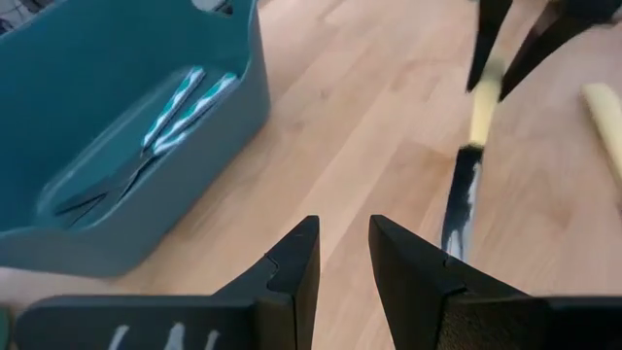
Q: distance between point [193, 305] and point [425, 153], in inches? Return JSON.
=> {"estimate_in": 10.8}
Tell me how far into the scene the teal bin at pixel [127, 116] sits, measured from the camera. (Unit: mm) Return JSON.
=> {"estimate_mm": 356}
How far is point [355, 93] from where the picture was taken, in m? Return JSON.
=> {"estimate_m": 0.334}
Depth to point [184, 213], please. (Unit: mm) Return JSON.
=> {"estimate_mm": 281}
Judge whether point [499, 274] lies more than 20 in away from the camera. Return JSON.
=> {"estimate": false}
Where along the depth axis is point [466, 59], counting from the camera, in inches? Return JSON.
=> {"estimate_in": 13.3}
